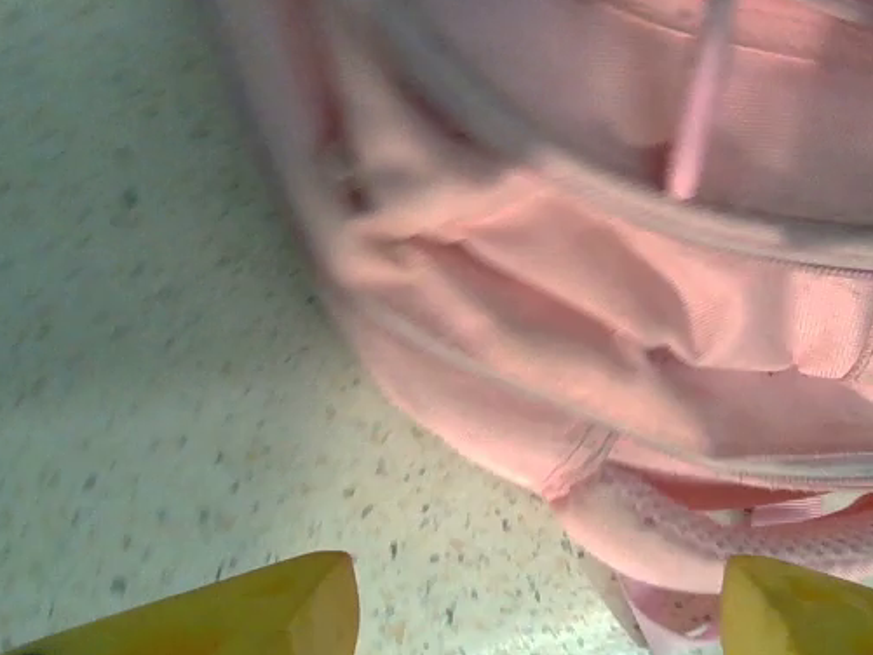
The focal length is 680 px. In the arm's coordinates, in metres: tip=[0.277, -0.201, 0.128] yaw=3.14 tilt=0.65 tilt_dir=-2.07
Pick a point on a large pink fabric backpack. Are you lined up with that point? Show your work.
Large pink fabric backpack: pixel (753, 274)
Going straight down, the gripper lands at: (406, 486)
Gap right in the picture: about 0.054 m
Gap up in the picture: about 0.051 m
Picture right, in the arm's axes = (cos(yaw), sin(yaw)) = (cos(3.14), sin(3.14)) = (-1.000, 0.002)
Picture up, in the arm's axes = (-sin(yaw), cos(yaw)) = (-0.002, -1.000)
Move = gap right * picture right + gap up * picture up = 0.054 * (-1.000, 0.002) + 0.051 * (-0.002, -1.000) = (-0.054, -0.051) m
New position = tip + move = (0.277, -0.201) + (-0.054, -0.051) = (0.223, -0.252) m
Distance to move = sqrt((-0.054)^2 + (-0.051)^2) = 0.074 m
Lined up (within 0.02 m)? 0.074 >= 0.02, so no
